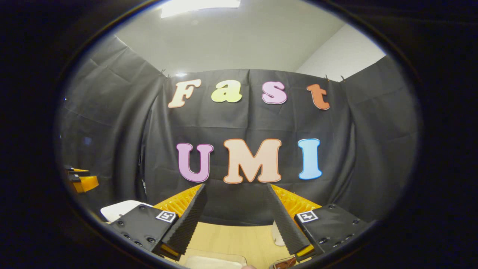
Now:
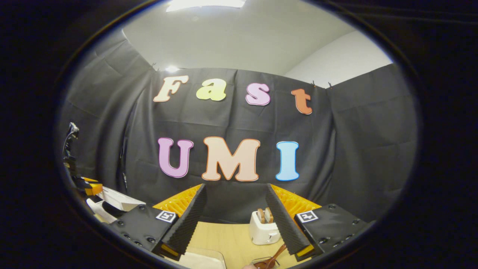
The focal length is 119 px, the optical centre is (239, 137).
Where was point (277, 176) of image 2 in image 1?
[300, 175]
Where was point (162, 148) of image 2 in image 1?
[181, 153]
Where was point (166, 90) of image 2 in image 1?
[180, 95]
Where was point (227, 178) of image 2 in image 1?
[250, 180]
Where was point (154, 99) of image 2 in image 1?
[168, 105]
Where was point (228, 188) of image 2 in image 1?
[251, 190]
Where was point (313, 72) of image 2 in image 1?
[324, 66]
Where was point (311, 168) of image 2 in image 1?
[333, 164]
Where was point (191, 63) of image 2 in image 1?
[201, 67]
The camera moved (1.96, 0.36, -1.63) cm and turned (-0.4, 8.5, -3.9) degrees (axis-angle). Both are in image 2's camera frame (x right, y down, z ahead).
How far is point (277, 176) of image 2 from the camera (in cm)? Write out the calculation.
Same point in image 1: (300, 175)
Lens distortion: too large to triangulate
Depth ≈ 79.8 cm
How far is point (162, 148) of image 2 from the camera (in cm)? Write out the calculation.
Same point in image 1: (181, 153)
Lens distortion: too large to triangulate
Depth ≈ 69.7 cm
